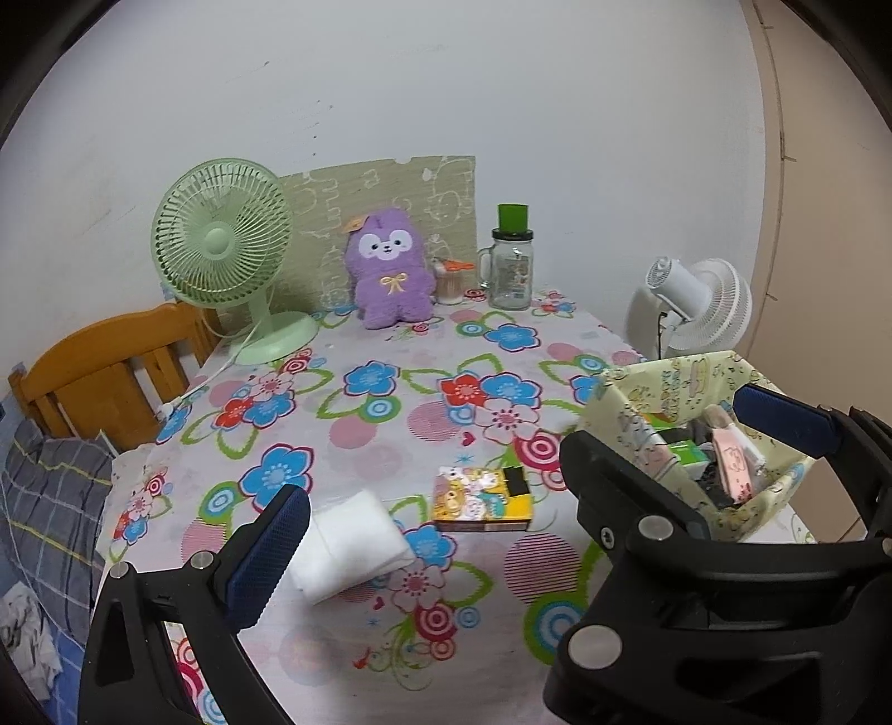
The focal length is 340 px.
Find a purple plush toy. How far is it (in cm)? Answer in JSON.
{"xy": [385, 252], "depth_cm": 53.4}
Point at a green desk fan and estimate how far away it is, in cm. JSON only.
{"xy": [221, 227], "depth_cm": 33.0}
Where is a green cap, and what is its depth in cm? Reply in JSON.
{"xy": [512, 214], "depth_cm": 51.3}
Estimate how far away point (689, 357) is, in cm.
26.1
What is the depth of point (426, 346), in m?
0.503
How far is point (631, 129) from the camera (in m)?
0.551
